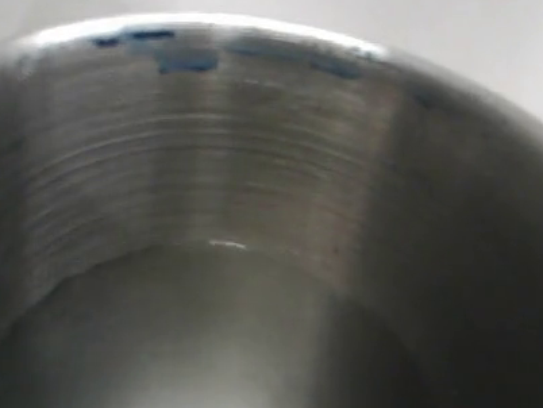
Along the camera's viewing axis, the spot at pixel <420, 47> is 0.235 meters out.
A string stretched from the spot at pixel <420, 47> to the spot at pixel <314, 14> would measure 0.048 meters.
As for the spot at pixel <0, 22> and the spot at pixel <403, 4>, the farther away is the spot at pixel <403, 4>.
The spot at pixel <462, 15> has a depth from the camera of 0.233 meters.
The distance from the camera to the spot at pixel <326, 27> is 0.212 meters.
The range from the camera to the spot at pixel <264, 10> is 0.198 meters.
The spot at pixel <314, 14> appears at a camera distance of 0.207 meters.
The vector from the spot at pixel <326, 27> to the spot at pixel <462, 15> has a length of 0.053 meters.
